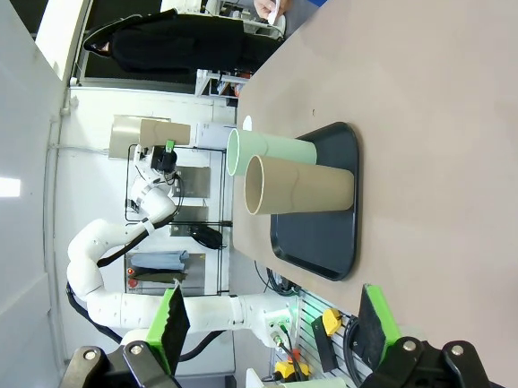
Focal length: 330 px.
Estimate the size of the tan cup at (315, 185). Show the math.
Actual size ≈ 16.8 cm
Edges: (245, 185), (354, 185)
Size in the image = 354 - 245 = 109 px
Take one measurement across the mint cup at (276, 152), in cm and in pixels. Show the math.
Actual size ≈ 16.9 cm
Edges: (227, 152), (315, 152)
Size in the image = 315 - 227 = 88 px
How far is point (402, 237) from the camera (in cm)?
39.4
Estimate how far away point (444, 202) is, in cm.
32.9
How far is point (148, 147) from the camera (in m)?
1.02
